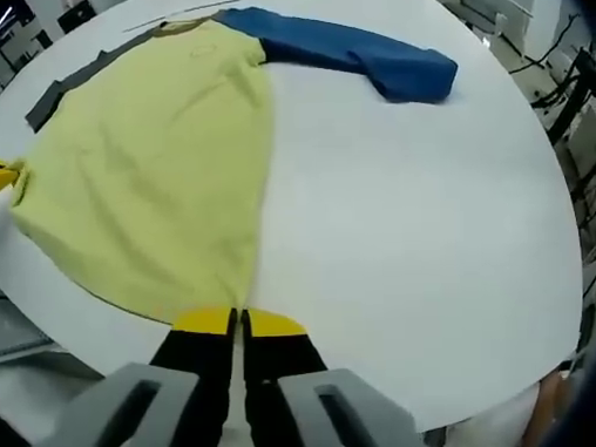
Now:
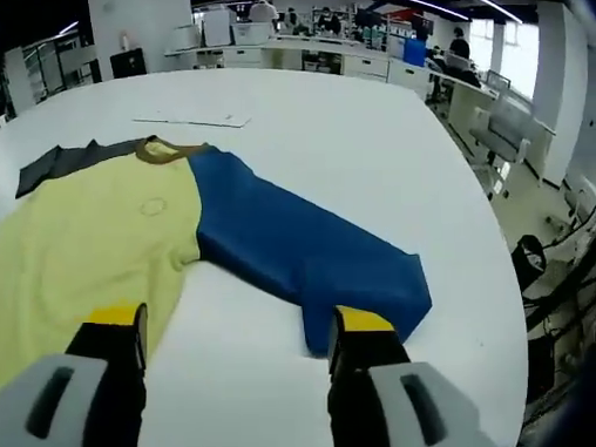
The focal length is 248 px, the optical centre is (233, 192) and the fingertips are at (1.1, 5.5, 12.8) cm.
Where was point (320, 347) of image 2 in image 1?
[396, 96]
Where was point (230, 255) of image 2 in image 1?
[294, 49]
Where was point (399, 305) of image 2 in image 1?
[437, 68]
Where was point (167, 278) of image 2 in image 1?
[251, 72]
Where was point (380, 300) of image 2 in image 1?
[423, 65]
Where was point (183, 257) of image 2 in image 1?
[257, 57]
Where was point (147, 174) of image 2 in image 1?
[178, 40]
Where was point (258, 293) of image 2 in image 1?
[329, 70]
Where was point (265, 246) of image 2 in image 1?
[319, 43]
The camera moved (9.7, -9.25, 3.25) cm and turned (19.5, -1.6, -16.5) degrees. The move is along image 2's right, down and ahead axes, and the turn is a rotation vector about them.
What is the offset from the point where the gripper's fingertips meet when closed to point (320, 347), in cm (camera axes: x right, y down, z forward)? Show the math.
In image 1: (396, 96)
Lens distortion: too large to triangulate
Depth ≈ 14.0 cm
Right of the camera ≈ 6.1 cm
Down from the camera ≈ 10.8 cm
Offset = (right, down, depth) - fingertips = (6.1, 10.8, 14.0) - (1.1, 5.5, 12.8) = (5.0, 5.3, 1.2) cm
Between the fingers? no
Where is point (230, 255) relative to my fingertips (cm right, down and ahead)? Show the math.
In image 1: (294, 49)
Lens distortion: too large to triangulate
Depth ≈ 20.0 cm
Right of the camera = (x - centre x) · depth / focal length = (230 - 233) · 20.0 / 248 = -0.2 cm
Down from the camera = (y - centre y) · depth / focal length = (255 - 192) · 20.0 / 248 = 5.1 cm
Offset = (right, down, depth) - fingertips = (-0.2, 5.1, 20.0) - (1.1, 5.5, 12.8) = (-1.3, -0.4, 7.2) cm
Between the fingers? no
